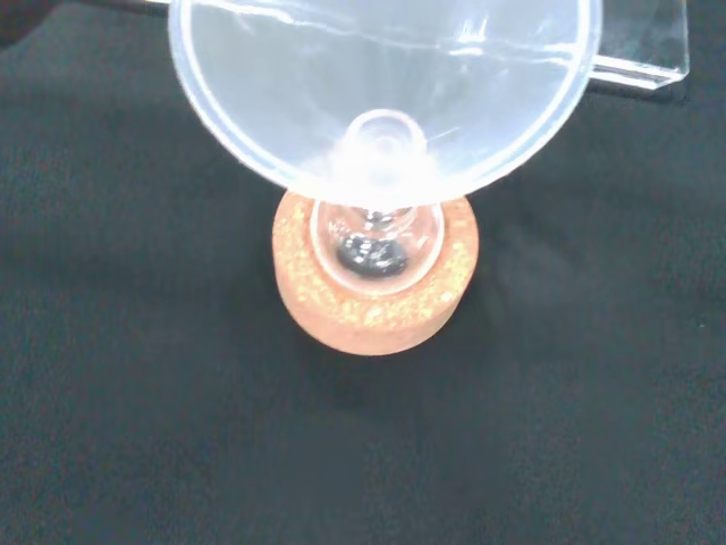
| distance from camera to pixel [51, 396] (millimeters) | 257 |
| distance from camera to the round-bottom flask seen at [374, 245] (millimeters) | 248 |
| distance from camera to pixel [559, 177] (millimeters) | 314 |
| distance from camera to pixel [415, 446] (millimeters) | 259 |
| distance from camera to pixel [247, 353] (millimeters) | 269 |
